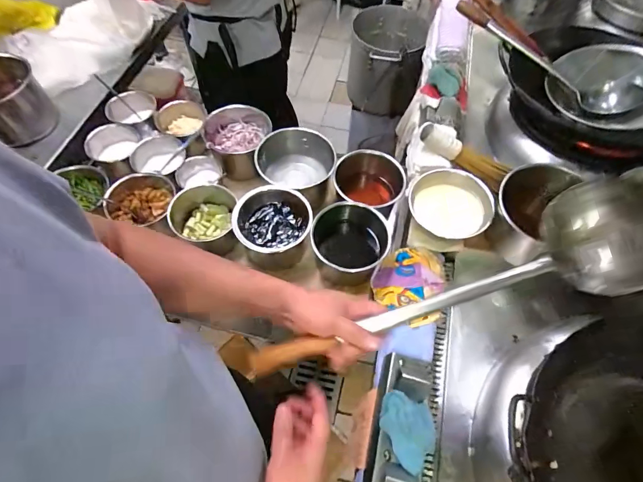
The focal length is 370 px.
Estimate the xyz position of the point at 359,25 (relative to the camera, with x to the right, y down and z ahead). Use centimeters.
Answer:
(16.0, -89.0, 154.7)

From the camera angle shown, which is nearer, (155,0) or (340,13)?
(155,0)

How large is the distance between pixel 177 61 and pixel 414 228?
1.811 m

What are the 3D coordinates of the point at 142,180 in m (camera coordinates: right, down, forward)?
(-0.383, -0.129, 0.806)

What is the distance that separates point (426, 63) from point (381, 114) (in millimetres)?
449

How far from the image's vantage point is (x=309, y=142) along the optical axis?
2.857ft

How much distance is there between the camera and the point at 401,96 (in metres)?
1.496

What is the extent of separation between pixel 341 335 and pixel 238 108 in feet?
2.191

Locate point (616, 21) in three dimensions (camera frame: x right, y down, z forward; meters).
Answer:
(0.951, -0.707, 1.182)

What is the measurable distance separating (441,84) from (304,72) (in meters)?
1.692

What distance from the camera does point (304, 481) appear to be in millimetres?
386

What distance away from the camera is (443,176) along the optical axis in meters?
0.800

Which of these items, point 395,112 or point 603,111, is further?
point 395,112

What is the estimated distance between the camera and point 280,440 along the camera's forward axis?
1.322 ft

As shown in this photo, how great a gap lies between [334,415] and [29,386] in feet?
4.317

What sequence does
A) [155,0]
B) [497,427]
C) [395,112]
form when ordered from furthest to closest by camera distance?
[395,112] → [155,0] → [497,427]

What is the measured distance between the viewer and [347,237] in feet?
2.915

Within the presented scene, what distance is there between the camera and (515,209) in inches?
34.47

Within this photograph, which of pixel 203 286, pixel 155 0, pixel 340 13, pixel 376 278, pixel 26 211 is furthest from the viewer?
pixel 340 13

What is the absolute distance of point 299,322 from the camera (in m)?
0.445

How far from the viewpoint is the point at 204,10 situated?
0.874 m

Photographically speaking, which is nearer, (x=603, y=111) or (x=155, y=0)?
(x=603, y=111)

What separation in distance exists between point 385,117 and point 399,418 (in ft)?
4.394
